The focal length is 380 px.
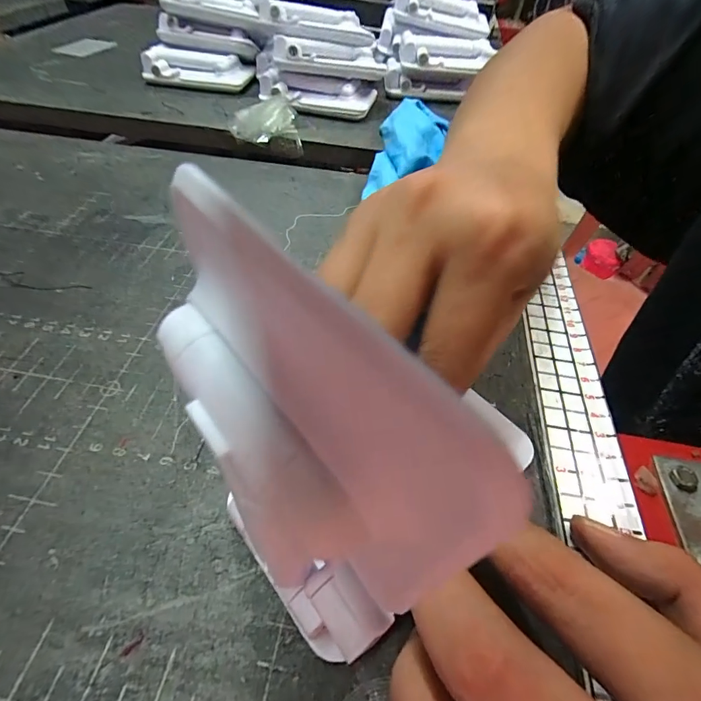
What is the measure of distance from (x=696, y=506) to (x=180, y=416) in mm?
230

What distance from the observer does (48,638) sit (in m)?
0.114

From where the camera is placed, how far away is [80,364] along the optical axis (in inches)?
6.96

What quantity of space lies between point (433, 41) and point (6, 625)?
1.691ft

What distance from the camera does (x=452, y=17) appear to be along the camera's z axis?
41.3 centimetres

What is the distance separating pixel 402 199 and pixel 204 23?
436 millimetres

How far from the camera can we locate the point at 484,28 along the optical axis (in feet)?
1.355

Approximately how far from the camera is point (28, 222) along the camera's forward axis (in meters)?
0.243

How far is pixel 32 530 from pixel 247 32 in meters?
0.473

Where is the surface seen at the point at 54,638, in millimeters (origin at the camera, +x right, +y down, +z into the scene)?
(-89, 87, 114)

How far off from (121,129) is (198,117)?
73 millimetres

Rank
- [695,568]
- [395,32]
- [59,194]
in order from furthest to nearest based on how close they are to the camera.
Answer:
[395,32], [59,194], [695,568]

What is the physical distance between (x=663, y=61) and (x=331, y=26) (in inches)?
10.78

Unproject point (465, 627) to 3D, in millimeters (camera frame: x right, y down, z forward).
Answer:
(25, 59, 81)

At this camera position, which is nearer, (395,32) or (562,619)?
(562,619)

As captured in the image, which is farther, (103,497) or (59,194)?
(59,194)

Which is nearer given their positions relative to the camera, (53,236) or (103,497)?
(103,497)

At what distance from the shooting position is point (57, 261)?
22.1 cm

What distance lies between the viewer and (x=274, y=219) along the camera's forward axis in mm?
260

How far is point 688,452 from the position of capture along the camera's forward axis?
187 mm

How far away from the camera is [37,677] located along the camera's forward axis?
0.109m

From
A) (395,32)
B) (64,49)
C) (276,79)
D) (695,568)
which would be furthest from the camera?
(64,49)

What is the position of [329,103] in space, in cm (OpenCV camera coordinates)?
(-2.0, -23.5, 36.2)
